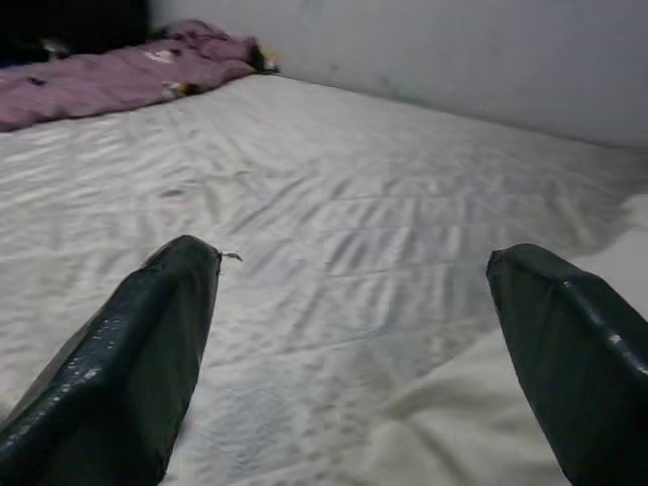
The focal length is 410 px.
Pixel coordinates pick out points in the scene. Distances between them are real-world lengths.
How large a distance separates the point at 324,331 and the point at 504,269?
0.318 m

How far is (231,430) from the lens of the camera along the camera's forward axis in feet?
0.985

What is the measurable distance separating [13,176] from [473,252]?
671 millimetres

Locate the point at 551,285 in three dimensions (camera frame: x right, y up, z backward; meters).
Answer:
(0.041, -0.008, -0.074)

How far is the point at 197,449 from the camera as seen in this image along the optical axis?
28.6cm

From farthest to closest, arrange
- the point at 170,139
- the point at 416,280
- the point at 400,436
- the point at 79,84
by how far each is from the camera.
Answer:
the point at 79,84 → the point at 170,139 → the point at 416,280 → the point at 400,436

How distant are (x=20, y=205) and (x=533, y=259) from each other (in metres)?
0.627

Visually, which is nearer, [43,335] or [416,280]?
[43,335]

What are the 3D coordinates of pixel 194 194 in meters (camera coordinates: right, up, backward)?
(-0.195, 0.068, -0.610)

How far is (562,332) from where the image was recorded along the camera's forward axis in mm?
71

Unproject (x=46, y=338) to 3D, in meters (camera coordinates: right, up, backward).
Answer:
(-0.241, -0.085, -0.352)

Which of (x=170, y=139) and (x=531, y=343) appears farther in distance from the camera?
(x=170, y=139)

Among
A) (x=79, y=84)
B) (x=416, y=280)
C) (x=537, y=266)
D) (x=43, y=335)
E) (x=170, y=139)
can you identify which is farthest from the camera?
(x=79, y=84)

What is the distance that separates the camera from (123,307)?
0.210ft

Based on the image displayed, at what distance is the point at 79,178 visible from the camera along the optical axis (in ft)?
1.999

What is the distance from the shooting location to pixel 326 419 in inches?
12.53

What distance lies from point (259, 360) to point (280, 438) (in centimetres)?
7.6

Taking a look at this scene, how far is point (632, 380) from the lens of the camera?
0.059 m

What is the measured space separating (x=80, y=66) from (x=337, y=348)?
113.1cm

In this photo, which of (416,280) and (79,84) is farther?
(79,84)

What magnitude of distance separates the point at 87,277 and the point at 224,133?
0.505 m

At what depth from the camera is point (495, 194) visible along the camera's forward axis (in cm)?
76.2

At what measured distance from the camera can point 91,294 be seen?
15.93 inches
